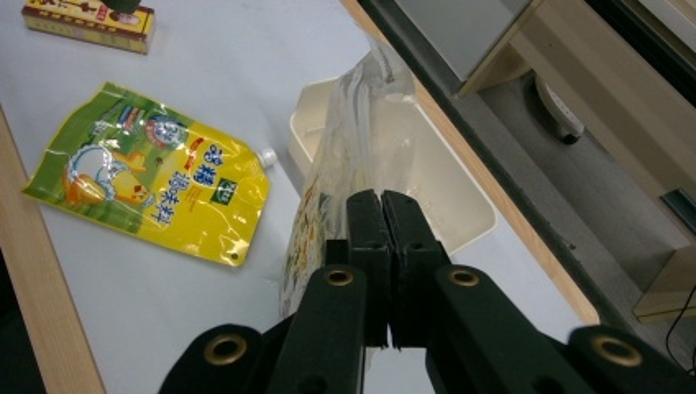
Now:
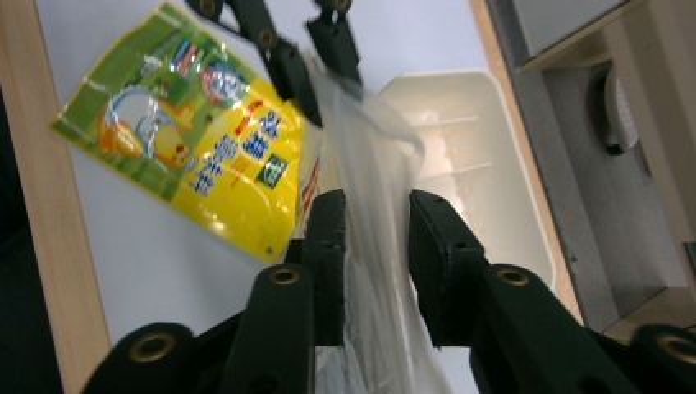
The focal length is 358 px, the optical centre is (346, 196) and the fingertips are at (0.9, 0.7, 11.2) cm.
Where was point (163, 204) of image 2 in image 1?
[130, 237]
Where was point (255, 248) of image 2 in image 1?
[221, 257]
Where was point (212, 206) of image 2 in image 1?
[175, 229]
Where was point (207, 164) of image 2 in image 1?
[165, 197]
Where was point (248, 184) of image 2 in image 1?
[205, 206]
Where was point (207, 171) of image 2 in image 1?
[166, 203]
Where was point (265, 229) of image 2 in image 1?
[226, 239]
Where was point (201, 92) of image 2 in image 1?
[147, 140]
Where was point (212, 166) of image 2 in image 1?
[169, 198]
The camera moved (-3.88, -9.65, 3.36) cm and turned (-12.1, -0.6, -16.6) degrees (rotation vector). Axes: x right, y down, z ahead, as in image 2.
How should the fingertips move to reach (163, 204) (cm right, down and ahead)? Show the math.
Match in image 1: (130, 237)
Lens distortion: small
Corrected for the turn = (130, 237) rotated by (12.1, 0.6, 16.6) degrees = (140, 98)
Shift in y = 98 - 204 = -106 px
Pixels from centre = 98 - 196 = -98 px
Depth = (focal length * move down - pixels from centre * move ahead) / shift = (358 * (-9.65) - (-98) * 3.36) / (-106) = (-3454.7 - (-329.28)) / (-106) = -3125.42 / (-106) = 29.5 cm
Right of the camera ≈ -15.3 cm
Down from the camera ≈ 0.6 cm
From the fingertips = (right, down, depth) - fingertips = (-15.3, 0.6, 29.5) - (0.9, 0.7, 11.2) = (-16.2, -0.1, 18.3) cm
Between the fingers? no
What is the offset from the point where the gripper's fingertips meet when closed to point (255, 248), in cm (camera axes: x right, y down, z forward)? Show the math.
Match in image 1: (221, 257)
Lens distortion: small
Corrected for the turn = (221, 257) rotated by (12.1, 0.6, 16.6) degrees = (224, 144)
Shift in y = 144 - 248 = -104 px
Pixels from centre = 144 - 196 = -52 px
Depth = (focal length * move down - pixels from centre * move ahead) / shift = (358 * (-9.65) - (-52) * 3.36) / (-104) = (-3454.7 - (-174.72)) / (-104) = -3279.98 / (-104) = 31.5 cm
Right of the camera = (x - centre x) * depth / focal length = (255 - 346) * 31.5 / 358 = -8.0 cm
Down from the camera = (y - centre y) * depth / focal length = (248 - 196) * 31.5 / 358 = 4.6 cm
From the fingertips = (right, down, depth) - fingertips = (-8.0, 4.6, 31.5) - (0.9, 0.7, 11.2) = (-8.9, 3.9, 20.3) cm
Between the fingers? no
